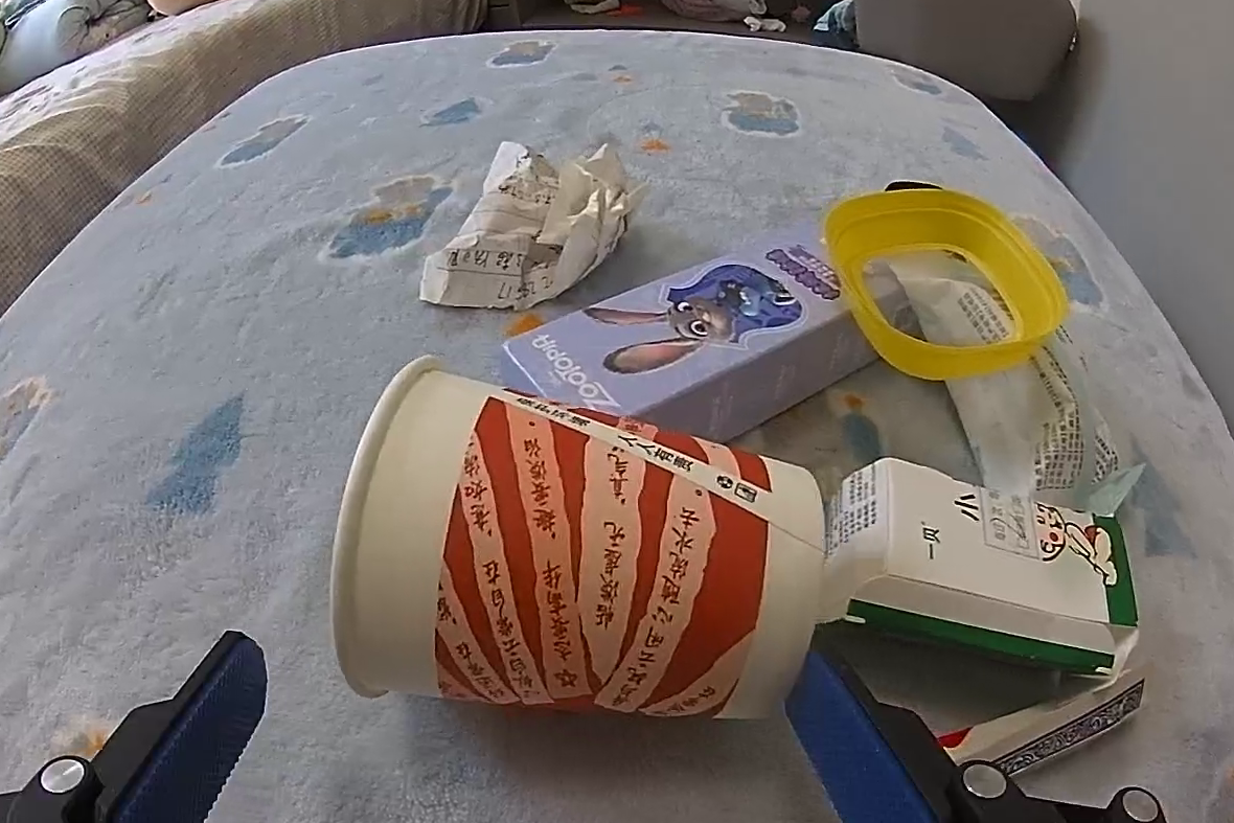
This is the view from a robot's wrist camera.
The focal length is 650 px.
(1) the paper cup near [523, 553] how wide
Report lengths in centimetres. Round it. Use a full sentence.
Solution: The true width of the paper cup near [523, 553] is 5 cm.
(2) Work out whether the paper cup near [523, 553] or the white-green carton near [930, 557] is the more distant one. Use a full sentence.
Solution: Of the paper cup near [523, 553] and the white-green carton near [930, 557], the camera is farther from the white-green carton.
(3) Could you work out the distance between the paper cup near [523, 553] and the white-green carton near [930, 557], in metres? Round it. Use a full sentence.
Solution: The direct distance between the paper cup near [523, 553] and the white-green carton near [930, 557] works out to 0.09 m.
